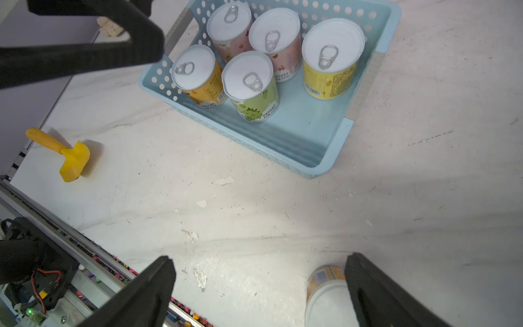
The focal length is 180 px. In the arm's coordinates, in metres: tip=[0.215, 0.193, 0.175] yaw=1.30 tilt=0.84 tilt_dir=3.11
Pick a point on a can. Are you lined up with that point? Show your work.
Can: pixel (333, 45)
Where the gripper would land, going straight down: (290, 243)
Offset right in the picture ≈ 0.073 m
Offset up in the picture ≈ 0.223 m
Picture right, in the arm's axes = (cos(yaw), sin(yaw)) = (cos(1.30), sin(1.30)) = (0.267, 0.964)
Picture up, in the arm's axes = (-sin(yaw), cos(yaw)) = (-0.964, 0.267)
Move = offset right × picture right + offset up × picture up = 0.073 × (0.267, 0.964) + 0.223 × (-0.964, 0.267) = (-0.195, 0.130) m
New position = tip + move = (0.215, 0.193) + (-0.195, 0.130) = (0.020, 0.323) m
Distance to move = √((-0.195)² + 0.130²) = 0.234 m
Lined up (within 0.02 m)? 0.234 ≥ 0.02, so no
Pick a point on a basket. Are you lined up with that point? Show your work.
Basket: pixel (300, 138)
Where the gripper would land, going straight down: (290, 243)
Offset right in the picture ≈ 0.023 m
Offset up in the picture ≈ 0.137 m
Picture right, in the arm's axes = (cos(yaw), sin(yaw)) = (cos(1.30), sin(1.30)) = (0.267, 0.964)
Picture up, in the arm's axes = (-sin(yaw), cos(yaw)) = (-0.964, 0.267)
Move = offset right × picture right + offset up × picture up = 0.023 × (0.267, 0.964) + 0.137 × (-0.964, 0.267) = (-0.126, 0.059) m
New position = tip + move = (0.215, 0.193) + (-0.126, 0.059) = (0.089, 0.252) m
Distance to move = √((-0.126)² + 0.059²) = 0.139 m
Lined up (within 0.02 m)? 0.139 ≥ 0.02, so no
